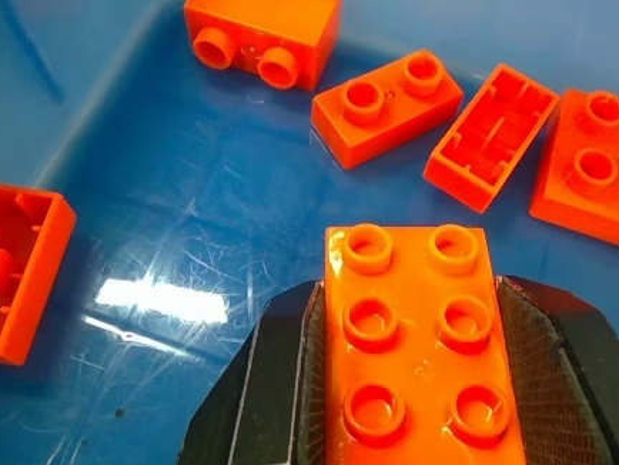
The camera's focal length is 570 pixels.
**Question:** Range to the spot at (546, 276) in millimetres?
**Answer:** 135 mm

**Question:** How far is the spot at (64, 394) from me, looking through this camera in millimetres?
**Answer:** 120 mm

**Question:** Would you say the spot at (147, 193) or the spot at (315, 435) is farther from the camera?
**Answer:** the spot at (147, 193)

**Question:** So how far away from us is the spot at (295, 370) in this picture in millimetres?
**Answer:** 71 mm

**Question:** hey which is further back, the spot at (310, 130) or the spot at (360, 278)
**Answer:** the spot at (310, 130)

